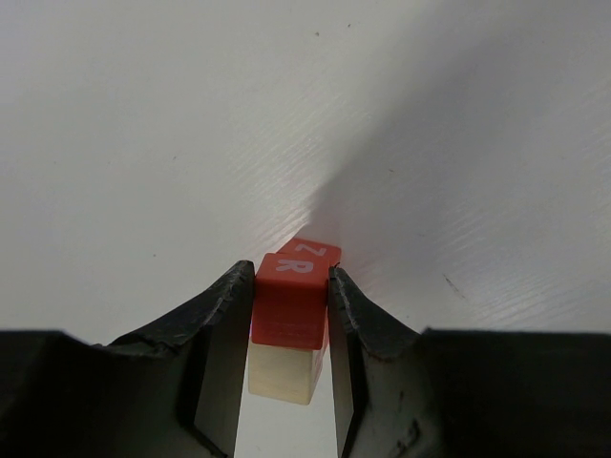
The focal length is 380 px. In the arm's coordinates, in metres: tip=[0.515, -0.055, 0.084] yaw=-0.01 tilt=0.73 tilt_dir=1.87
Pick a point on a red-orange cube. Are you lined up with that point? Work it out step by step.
Red-orange cube: at (289, 307)
Where the gripper would land if lowered straight down: (290, 274)
Error right in the picture ≈ 0.002 m
Error up in the picture ≈ -0.011 m
Picture right, in the arm's axes = (cos(yaw), sin(yaw)) = (cos(-0.01), sin(-0.01)) = (1.000, -0.010)
Picture up, in the arm's axes = (-sin(yaw), cos(yaw)) = (0.010, 1.000)
Move = error right × picture right + error up × picture up = 0.002 × (1.000, -0.010) + (-0.011) × (0.010, 1.000) = (0.002, -0.011) m
New position = tip + move = (0.515, -0.055) + (0.002, -0.011) = (0.517, -0.066) m
Distance to move = √(0.002² + (-0.011)²) = 0.011 m
Lined up (within 0.02 m)? 0.011 < 0.02, so yes
